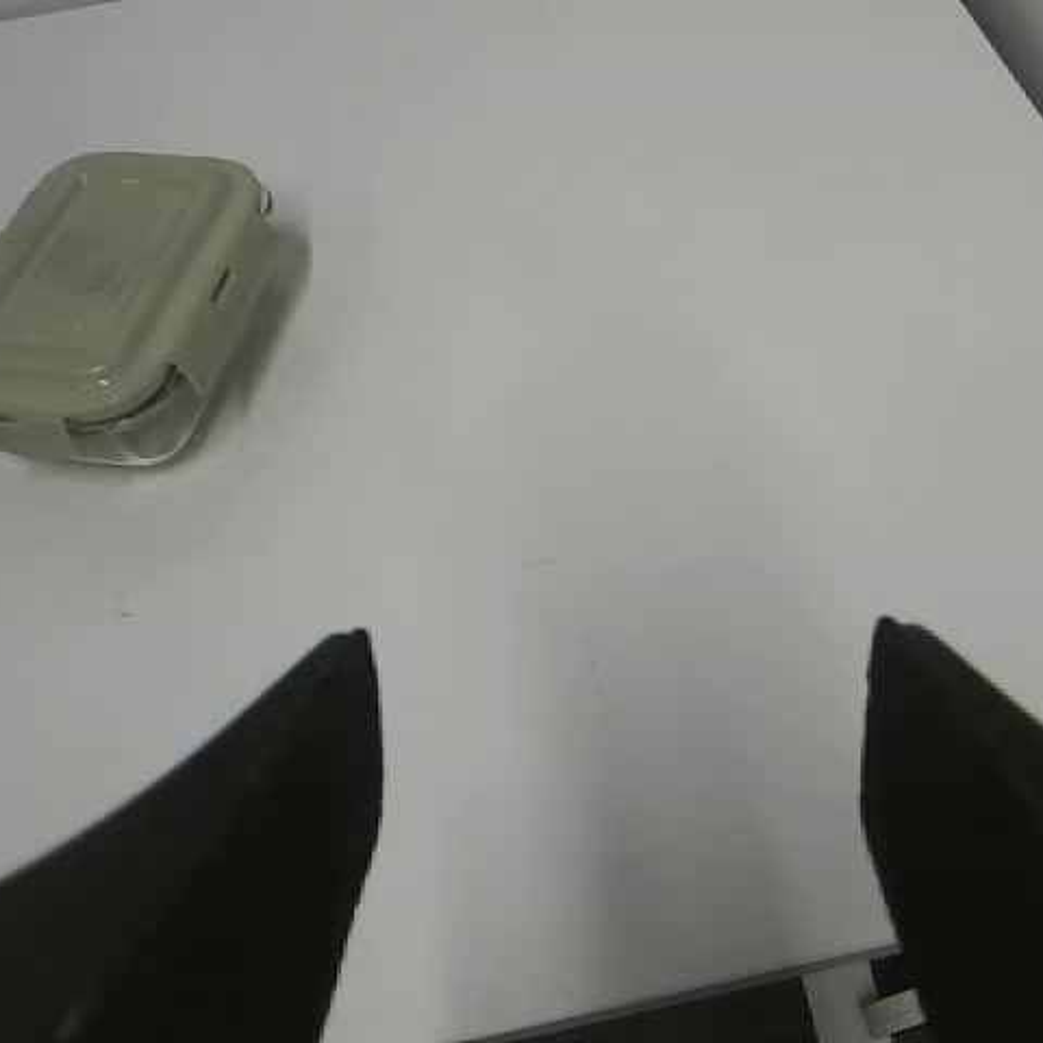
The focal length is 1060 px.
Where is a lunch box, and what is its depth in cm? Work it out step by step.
Pixel: (103, 305)
Endpoints: (29, 457), (177, 157)
Size in the image = √((177 - 29)² + (457 - 157)²) = 335 px
True size ≈ 13.7 cm
Distance from the camera = focal length × true size / size in the image = 1060 × 13.7 / 335 = 43.3 cm
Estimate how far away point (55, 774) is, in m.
0.355
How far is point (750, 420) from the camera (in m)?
0.424
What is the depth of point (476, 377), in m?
0.447
